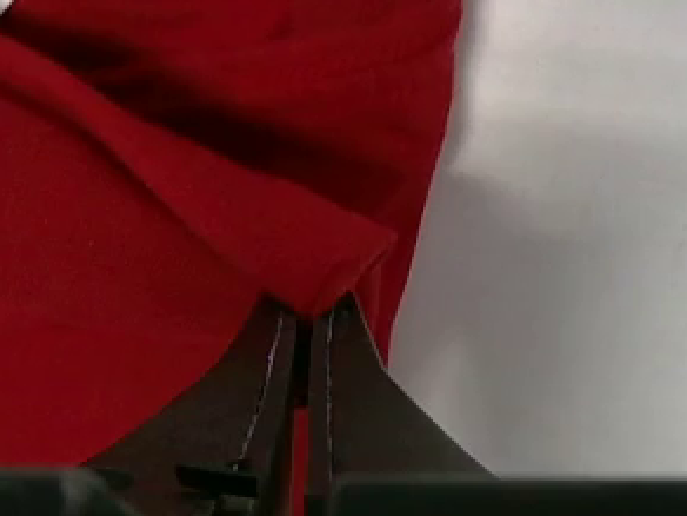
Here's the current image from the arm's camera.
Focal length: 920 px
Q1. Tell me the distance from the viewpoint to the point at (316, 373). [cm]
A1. 10.6 centimetres.

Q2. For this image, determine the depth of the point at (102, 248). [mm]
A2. 174 millimetres.

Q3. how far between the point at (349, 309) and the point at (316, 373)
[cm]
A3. 2.9 centimetres.

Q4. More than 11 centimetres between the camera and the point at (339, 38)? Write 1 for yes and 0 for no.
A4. 1

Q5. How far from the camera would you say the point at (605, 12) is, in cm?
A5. 16.9 centimetres.

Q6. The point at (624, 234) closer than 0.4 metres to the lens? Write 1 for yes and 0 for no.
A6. 1

